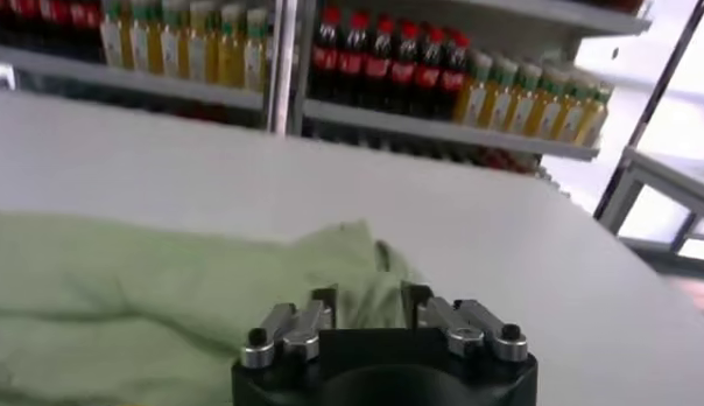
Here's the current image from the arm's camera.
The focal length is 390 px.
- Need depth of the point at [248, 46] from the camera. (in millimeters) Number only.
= 1025
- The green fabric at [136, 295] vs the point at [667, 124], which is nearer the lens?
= green fabric at [136, 295]
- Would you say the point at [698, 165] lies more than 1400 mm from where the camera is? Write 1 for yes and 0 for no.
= 0
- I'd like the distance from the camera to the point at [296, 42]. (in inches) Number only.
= 36.9
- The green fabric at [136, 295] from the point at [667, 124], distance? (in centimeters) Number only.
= 213.7
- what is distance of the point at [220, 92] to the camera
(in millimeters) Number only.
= 1048
